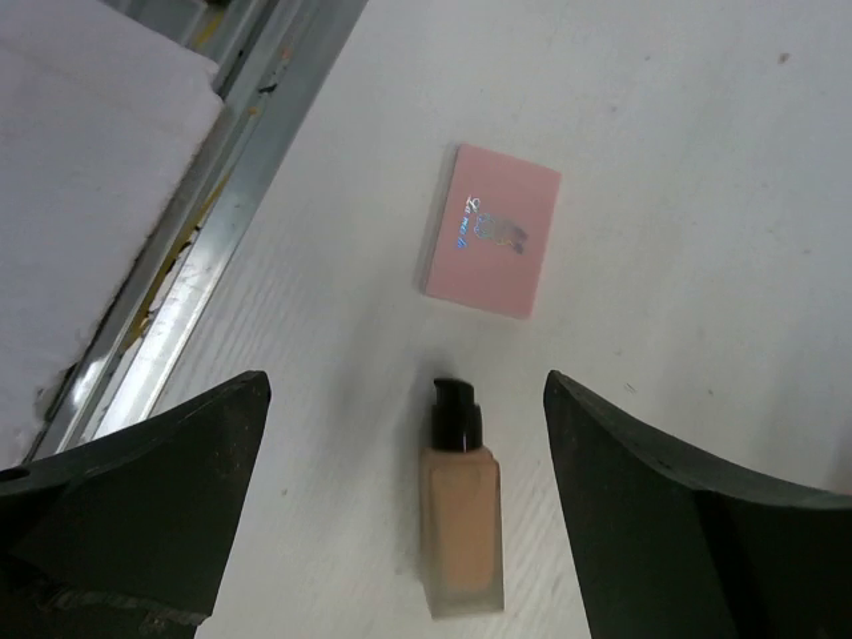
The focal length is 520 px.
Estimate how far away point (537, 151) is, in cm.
25.8
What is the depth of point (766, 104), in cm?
27.7
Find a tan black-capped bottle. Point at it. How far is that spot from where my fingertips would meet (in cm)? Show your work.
Where the fingertips would meet: at (404, 385), depth ≈ 14.9 cm
Tan black-capped bottle: at (459, 526), depth ≈ 21.8 cm
Forward = object depth − fingertip depth = 21.8 − 14.9 = 6.9 cm
Right of the fingertips ≈ 2.0 cm
Down from the fingertips ≈ 6.7 cm
Straight-line distance = √(forward² + right² + down²) = √(6.9² + 2.0² + 6.7²) = 9.8 cm
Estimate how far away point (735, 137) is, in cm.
27.4
